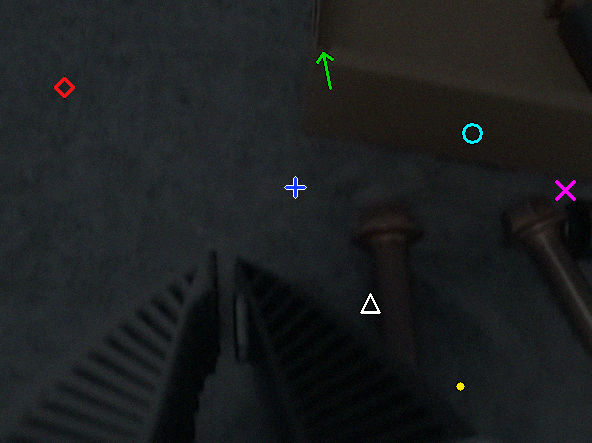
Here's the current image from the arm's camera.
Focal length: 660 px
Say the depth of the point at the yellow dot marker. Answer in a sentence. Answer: The depth is 181 mm.
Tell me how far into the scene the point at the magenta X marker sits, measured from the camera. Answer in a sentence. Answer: Its depth is about 210 mm.
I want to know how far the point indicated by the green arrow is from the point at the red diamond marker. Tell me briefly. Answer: 85 mm or so.
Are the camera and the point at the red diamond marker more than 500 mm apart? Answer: No
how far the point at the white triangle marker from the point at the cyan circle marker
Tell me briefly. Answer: Best guess: 58 mm.
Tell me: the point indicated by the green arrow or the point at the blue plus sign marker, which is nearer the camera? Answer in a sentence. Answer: The point indicated by the green arrow is nearer the lens.
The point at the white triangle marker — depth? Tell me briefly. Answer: About 187 mm.
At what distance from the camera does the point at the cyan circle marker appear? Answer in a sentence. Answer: It's roughly 193 mm from the lens.
